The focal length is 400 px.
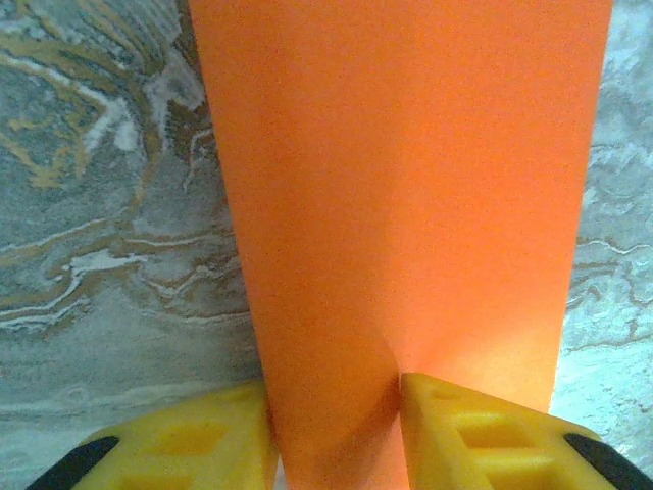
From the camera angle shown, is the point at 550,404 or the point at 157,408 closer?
the point at 157,408

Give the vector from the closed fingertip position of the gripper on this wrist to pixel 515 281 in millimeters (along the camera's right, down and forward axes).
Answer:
(46, -26, 10)

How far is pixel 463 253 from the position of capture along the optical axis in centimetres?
9.2

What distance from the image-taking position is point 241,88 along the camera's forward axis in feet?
0.213

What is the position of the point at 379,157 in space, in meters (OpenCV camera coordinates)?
(0.009, -0.017, 0.076)

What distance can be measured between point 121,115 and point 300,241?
36 millimetres

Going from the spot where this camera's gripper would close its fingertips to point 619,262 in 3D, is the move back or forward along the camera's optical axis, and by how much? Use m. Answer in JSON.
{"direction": "forward", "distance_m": 0.030}

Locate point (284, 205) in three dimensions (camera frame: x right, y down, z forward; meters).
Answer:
(-0.009, -0.007, 0.073)

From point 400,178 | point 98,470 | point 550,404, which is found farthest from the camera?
point 550,404

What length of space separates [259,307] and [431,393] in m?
0.037

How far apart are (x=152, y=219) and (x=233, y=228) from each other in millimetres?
14

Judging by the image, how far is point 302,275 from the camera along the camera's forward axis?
78 millimetres

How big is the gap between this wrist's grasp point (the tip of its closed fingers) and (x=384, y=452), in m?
0.022

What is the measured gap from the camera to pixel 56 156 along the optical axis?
2.40 inches

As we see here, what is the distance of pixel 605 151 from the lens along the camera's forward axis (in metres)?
0.104

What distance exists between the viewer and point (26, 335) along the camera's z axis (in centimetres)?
6.8

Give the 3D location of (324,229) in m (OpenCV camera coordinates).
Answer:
(-0.001, -0.003, 0.076)

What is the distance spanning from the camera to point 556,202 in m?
0.100

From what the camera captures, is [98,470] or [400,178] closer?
[98,470]

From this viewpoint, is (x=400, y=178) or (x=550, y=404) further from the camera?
(x=550, y=404)

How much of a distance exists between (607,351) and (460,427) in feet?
0.328

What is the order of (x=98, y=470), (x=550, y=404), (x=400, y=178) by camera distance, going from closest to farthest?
1. (x=98, y=470)
2. (x=400, y=178)
3. (x=550, y=404)

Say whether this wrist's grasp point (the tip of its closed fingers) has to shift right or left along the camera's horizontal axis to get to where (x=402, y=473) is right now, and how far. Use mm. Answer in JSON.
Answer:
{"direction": "right", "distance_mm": 17}

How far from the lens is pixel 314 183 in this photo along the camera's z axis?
0.240 ft

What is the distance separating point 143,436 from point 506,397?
10.0 cm

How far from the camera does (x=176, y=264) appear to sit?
0.241 feet
